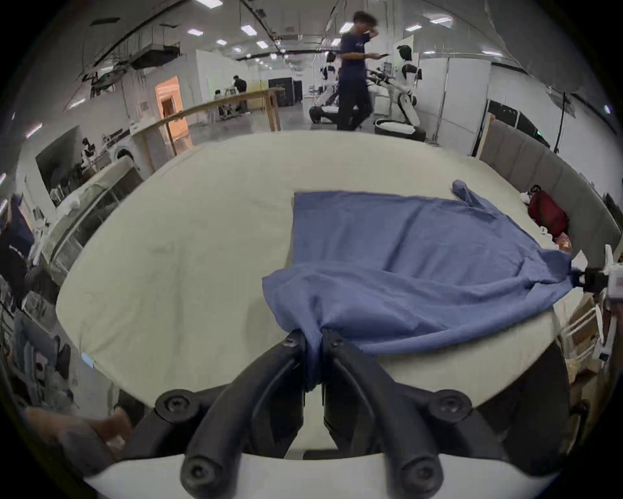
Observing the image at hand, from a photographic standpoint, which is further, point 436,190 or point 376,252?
point 436,190

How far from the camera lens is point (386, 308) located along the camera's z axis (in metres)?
0.14

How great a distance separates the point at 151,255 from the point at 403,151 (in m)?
0.96

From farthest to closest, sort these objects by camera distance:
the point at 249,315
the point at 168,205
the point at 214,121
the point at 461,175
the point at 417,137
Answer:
the point at 214,121, the point at 417,137, the point at 461,175, the point at 168,205, the point at 249,315

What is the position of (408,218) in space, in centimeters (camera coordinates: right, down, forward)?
(18.6, -6.1, 32.2)

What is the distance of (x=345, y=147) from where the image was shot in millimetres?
662

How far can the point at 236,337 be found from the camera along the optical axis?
19.3 cm

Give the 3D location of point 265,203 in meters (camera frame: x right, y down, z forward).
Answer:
(-0.100, -0.101, 0.381)

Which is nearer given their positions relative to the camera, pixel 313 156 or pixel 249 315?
pixel 249 315

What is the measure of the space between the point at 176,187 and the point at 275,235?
0.47 m

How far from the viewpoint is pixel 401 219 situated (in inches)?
12.56

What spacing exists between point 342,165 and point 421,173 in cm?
27.7

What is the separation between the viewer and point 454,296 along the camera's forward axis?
191 mm

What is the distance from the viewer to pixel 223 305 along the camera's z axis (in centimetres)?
22.1

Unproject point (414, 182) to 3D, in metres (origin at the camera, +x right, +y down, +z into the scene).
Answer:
(0.299, -0.196, 0.461)

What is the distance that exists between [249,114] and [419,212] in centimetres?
714.7

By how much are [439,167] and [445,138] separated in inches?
111.68

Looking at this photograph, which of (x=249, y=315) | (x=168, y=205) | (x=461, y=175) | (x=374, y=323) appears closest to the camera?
(x=374, y=323)

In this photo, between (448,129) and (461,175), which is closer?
(461,175)

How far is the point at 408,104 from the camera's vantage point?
171.3cm

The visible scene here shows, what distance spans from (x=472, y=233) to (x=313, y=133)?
875 millimetres

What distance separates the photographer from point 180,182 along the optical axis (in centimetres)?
51.4

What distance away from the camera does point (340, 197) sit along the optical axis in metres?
0.38
